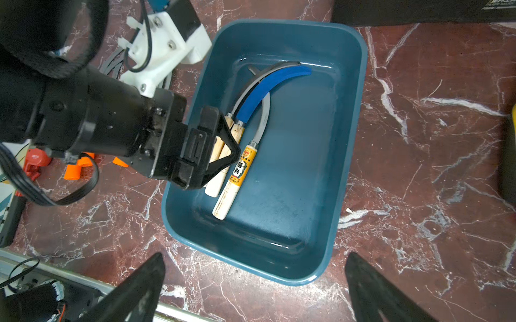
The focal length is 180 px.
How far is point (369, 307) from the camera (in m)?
0.080
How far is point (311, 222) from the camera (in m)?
0.293
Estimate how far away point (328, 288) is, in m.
0.276
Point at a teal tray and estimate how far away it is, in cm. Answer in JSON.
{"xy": [296, 172], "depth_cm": 31.3}
